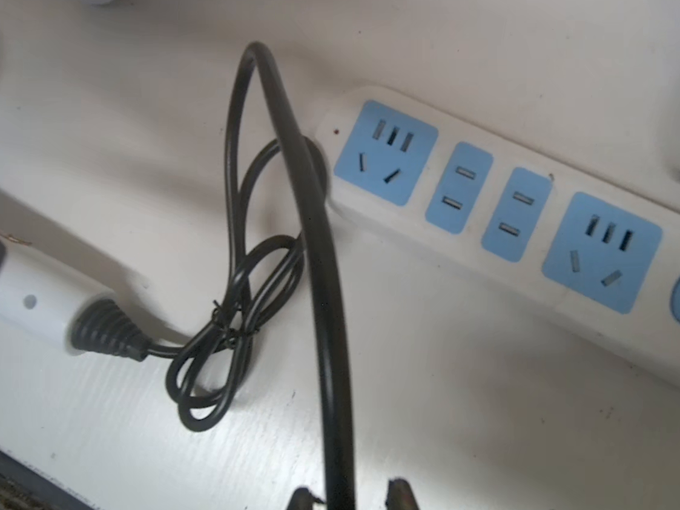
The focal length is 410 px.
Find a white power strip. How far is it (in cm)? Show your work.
Location: (569, 226)
Edges: (529, 305), (589, 175)
Span in the image = √((589 − 529)² + (305 − 175)²) = 143 px
Physical span ≈ 5.3 cm
Depth = focal length × physical span ÷ span in the image = 410 × 5.3 ÷ 143 = 15.2 cm
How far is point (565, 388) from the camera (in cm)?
17.6
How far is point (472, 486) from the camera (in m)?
0.176
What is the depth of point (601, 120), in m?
0.188
